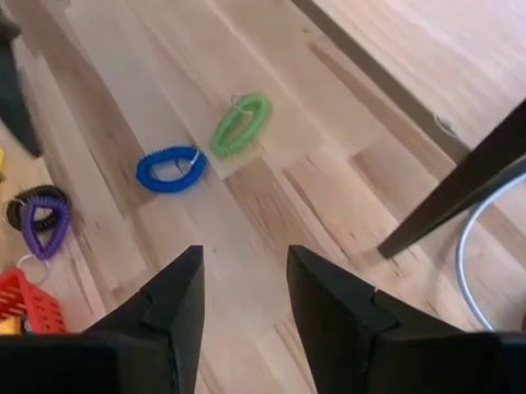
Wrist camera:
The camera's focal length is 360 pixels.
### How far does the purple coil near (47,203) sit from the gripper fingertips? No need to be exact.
Something like 25cm.

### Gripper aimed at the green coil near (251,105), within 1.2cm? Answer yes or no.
no

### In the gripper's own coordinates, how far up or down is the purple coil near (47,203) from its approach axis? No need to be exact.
It's 5cm down.

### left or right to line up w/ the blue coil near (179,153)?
Pretty sure it's left.

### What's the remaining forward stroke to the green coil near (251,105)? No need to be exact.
About 23cm, forward only.

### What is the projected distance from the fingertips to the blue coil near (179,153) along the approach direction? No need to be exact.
I'd say 21cm.

